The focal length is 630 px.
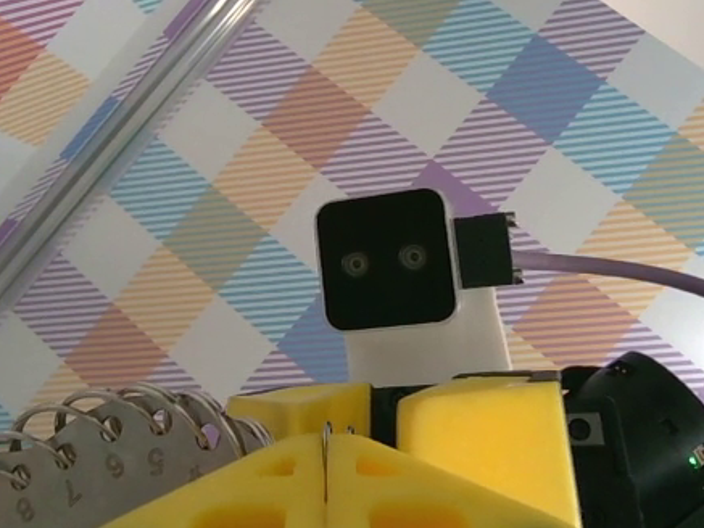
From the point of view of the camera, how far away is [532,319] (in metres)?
0.664

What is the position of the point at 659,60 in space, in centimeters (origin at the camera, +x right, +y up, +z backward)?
(32.1, 21.3, -66.2)

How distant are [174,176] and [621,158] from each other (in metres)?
0.485

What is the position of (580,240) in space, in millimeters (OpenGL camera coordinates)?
(235, 25, -663)

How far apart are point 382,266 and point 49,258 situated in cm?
63.2

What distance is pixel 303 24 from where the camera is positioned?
709 mm

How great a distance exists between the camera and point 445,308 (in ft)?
0.639

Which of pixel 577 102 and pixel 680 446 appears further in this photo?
pixel 577 102

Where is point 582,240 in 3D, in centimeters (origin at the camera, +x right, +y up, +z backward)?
(23.7, 2.5, -66.2)

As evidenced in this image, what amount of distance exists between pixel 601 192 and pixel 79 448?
0.639 m

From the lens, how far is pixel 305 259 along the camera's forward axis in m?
0.693

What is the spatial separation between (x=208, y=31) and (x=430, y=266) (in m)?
0.597

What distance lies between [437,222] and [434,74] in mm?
535

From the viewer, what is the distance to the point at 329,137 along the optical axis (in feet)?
2.290

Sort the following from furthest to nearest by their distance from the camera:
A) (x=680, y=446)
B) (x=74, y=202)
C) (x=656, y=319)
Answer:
(x=74, y=202)
(x=656, y=319)
(x=680, y=446)

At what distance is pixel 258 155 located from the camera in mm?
705

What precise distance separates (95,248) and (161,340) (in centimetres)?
13.3

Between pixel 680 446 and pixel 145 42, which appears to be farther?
pixel 145 42

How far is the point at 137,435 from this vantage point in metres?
0.112

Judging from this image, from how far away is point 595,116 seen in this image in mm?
667

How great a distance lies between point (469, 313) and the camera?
0.197 m

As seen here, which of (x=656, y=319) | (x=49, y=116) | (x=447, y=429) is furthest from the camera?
(x=656, y=319)

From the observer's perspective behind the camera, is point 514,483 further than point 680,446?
No
